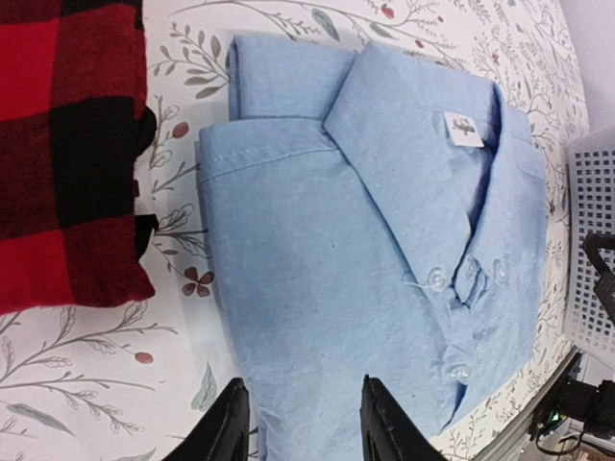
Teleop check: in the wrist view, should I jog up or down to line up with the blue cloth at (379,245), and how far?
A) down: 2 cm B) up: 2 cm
B
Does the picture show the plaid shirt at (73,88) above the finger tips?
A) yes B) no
A
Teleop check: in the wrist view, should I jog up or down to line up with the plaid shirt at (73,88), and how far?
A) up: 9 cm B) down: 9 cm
A
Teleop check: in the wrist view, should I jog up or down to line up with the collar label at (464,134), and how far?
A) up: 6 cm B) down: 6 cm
A
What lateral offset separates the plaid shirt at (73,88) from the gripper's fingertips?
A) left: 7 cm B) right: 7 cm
A
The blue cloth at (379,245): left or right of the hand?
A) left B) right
B
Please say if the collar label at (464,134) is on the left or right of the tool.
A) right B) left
A
